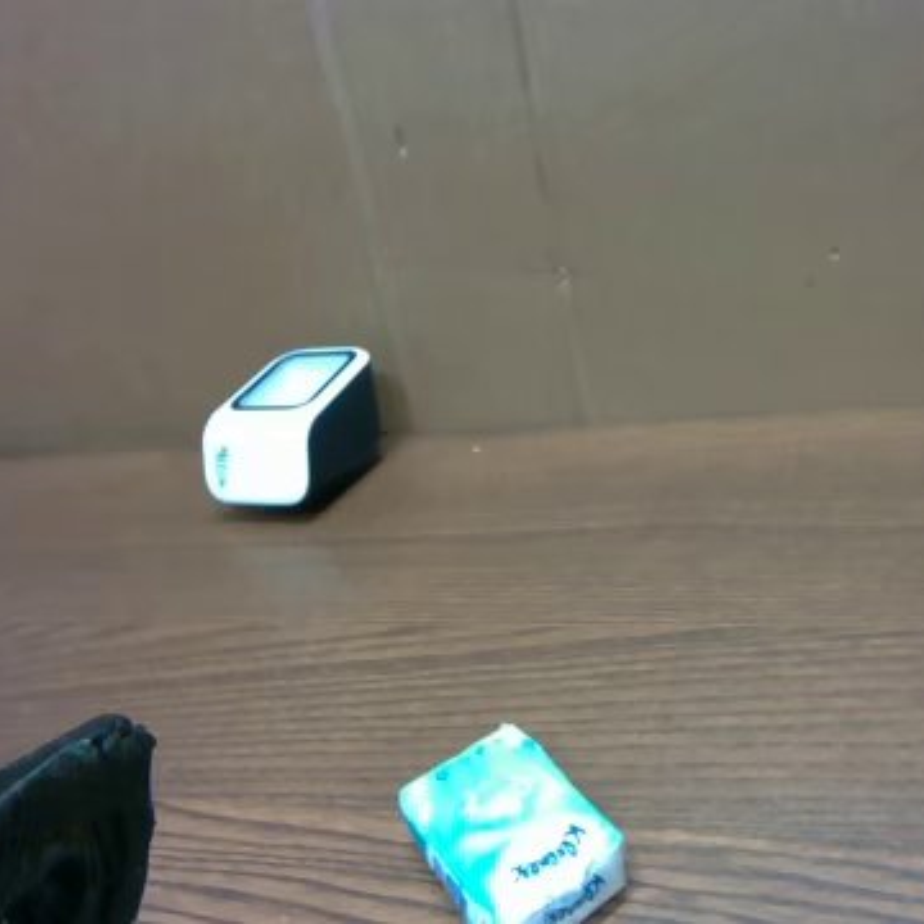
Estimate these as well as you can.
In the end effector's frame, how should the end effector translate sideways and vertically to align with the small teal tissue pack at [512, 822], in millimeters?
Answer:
26 millimeters left / 157 millimeters down
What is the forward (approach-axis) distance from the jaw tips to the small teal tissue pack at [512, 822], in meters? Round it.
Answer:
0.13 meters
